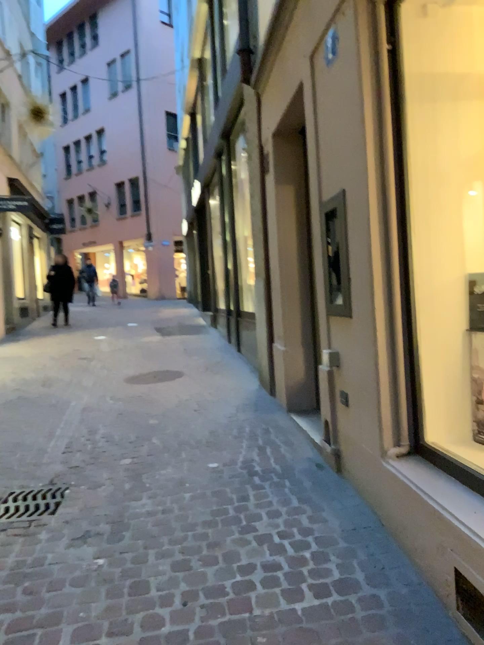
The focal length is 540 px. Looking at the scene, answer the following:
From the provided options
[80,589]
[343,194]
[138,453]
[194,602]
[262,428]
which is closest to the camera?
[194,602]

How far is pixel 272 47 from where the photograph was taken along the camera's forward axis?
3.97 meters

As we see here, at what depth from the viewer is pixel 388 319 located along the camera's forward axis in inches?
96.0

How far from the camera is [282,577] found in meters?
2.16

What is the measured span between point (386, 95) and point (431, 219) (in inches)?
22.9

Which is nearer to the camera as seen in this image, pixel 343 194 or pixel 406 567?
pixel 406 567

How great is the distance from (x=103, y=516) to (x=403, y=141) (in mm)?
2365

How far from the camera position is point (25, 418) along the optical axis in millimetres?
4711

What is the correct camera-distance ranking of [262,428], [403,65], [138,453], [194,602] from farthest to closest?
[262,428] > [138,453] > [403,65] > [194,602]

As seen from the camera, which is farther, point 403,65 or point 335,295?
point 335,295

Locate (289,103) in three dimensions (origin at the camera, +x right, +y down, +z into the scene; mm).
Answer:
(341, -1479, 3742)

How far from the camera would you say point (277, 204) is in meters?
4.52

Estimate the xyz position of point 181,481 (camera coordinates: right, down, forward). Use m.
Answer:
(-0.35, 0.98, 3.18)

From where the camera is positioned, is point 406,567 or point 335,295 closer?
point 406,567

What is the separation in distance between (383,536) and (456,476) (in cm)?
54

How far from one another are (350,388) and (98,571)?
57.7 inches

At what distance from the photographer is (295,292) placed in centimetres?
453

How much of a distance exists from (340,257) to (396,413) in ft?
2.74

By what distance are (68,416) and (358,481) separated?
9.47 feet

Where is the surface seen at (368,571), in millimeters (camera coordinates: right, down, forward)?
(507, 1023, 2141)

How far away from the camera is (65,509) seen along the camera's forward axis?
9.61 ft

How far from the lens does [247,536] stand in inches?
97.7

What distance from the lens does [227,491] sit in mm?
2984
